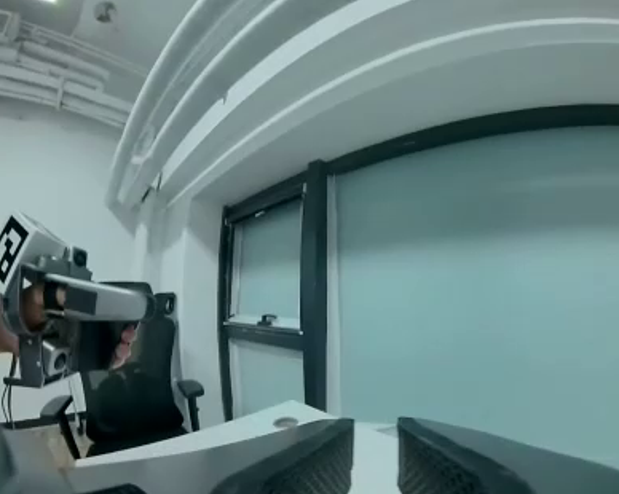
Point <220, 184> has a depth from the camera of 159.2 cm.
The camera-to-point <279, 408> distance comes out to 64.1 cm.
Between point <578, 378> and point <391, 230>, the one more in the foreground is point <578, 378>.
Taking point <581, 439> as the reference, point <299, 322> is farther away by 99.0 cm.
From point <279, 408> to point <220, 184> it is 137.7 cm.
